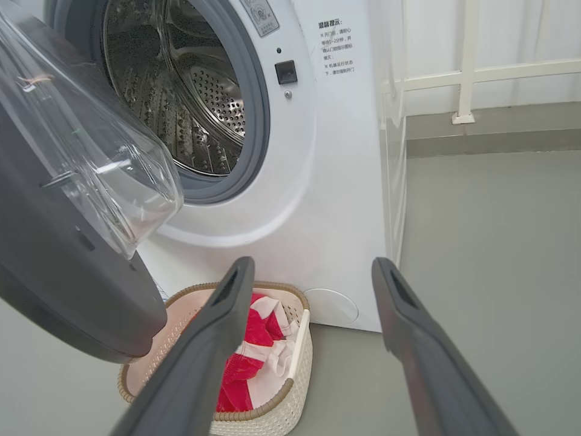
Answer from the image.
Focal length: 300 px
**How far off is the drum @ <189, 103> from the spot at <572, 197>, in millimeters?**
The spot at <572, 197> and the drum @ <189, 103> sit about 971 mm from each other.

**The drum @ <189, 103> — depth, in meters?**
Seen from the camera, the drum @ <189, 103> lies at a depth of 0.720 m.

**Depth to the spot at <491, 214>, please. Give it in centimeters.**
The camera sees the spot at <491, 214> at a depth of 72.1 cm.

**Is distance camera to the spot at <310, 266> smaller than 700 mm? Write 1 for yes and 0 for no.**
1

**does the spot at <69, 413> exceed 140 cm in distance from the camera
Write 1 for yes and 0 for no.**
0

